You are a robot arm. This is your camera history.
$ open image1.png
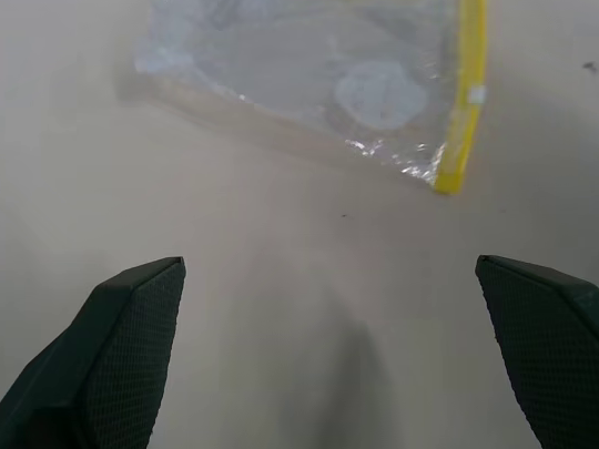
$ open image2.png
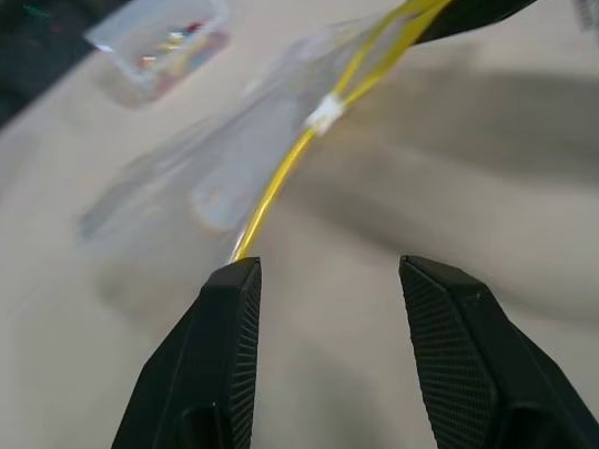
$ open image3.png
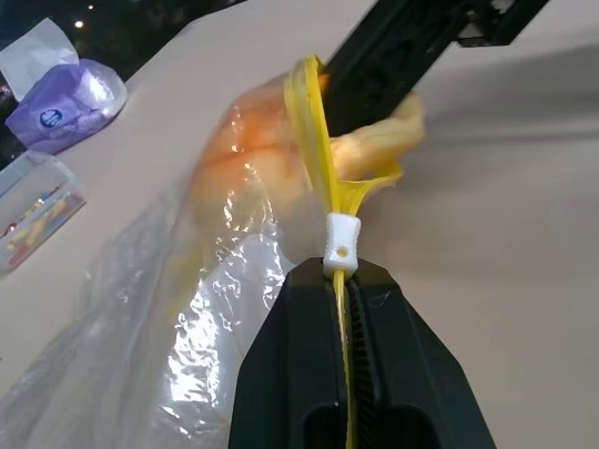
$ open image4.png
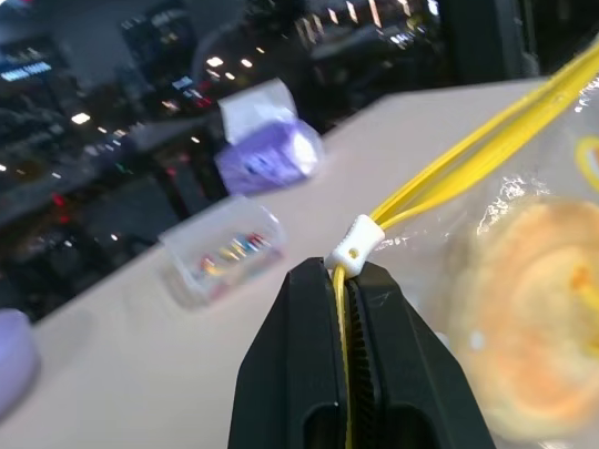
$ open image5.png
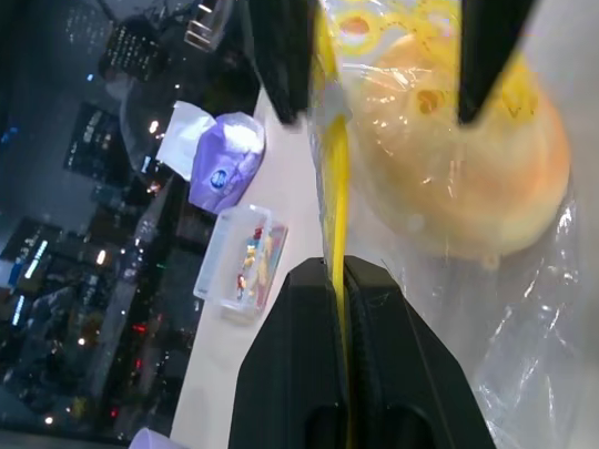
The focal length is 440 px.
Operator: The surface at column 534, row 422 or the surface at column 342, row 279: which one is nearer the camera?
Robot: The surface at column 342, row 279.
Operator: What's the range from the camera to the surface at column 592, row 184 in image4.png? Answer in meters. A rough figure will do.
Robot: About 0.15 m.
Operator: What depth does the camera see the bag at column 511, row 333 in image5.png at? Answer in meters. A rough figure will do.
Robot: About 0.17 m.
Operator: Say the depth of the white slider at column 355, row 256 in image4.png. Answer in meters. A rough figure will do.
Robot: About 0.09 m.
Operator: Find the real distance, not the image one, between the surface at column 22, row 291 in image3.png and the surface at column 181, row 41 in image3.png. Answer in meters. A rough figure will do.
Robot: About 0.47 m.
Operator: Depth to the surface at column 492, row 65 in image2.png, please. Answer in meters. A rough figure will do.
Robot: About 0.22 m.
